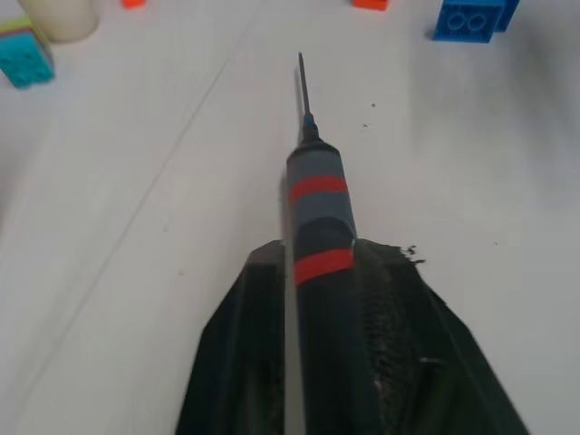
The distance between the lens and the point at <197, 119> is 11 inches.
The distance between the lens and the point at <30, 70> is 11 inches.
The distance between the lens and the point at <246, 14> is 14 inches.
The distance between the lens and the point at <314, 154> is 6 inches.
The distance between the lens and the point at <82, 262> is 8 inches.
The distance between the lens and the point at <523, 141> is 9 inches.
